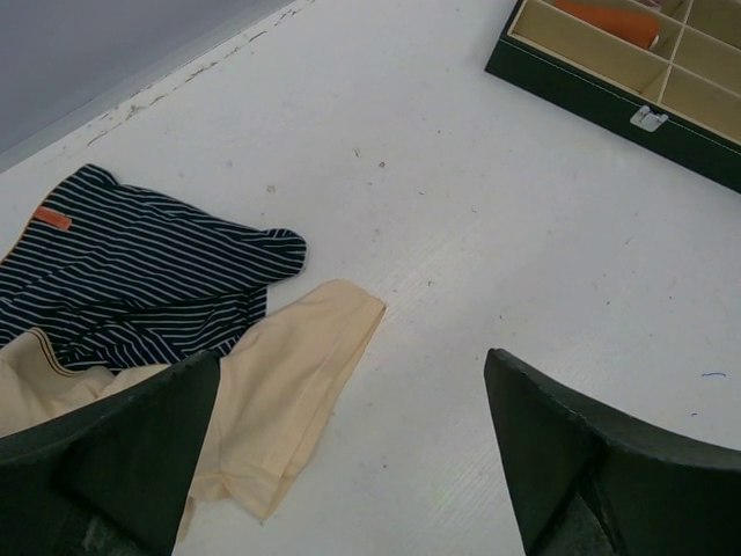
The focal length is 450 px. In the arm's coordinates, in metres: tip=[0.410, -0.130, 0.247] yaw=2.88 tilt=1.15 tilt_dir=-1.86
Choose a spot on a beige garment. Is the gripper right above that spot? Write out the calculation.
Beige garment: pixel (286, 371)
Spot straight below the gripper: (342, 396)
Offset right in the picture ≈ -0.044 m
Offset up in the picture ≈ 0.017 m
Picture right, in the arm's axes = (cos(yaw), sin(yaw)) = (cos(2.88), sin(2.88)) = (-0.966, 0.259)
Picture up, in the arm's axes = (-sin(yaw), cos(yaw)) = (-0.259, -0.966)
Move = offset right * picture right + offset up * picture up = -0.044 * (-0.966, 0.259) + 0.017 * (-0.259, -0.966) = (0.038, -0.028) m
New position = tip + move = (0.410, -0.130) + (0.038, -0.028) = (0.448, -0.158) m
Length of the move = sqrt(0.038^2 + (-0.028)^2) = 0.047 m
Lined up (within 0.02 m)? 0.047 >= 0.02, so no
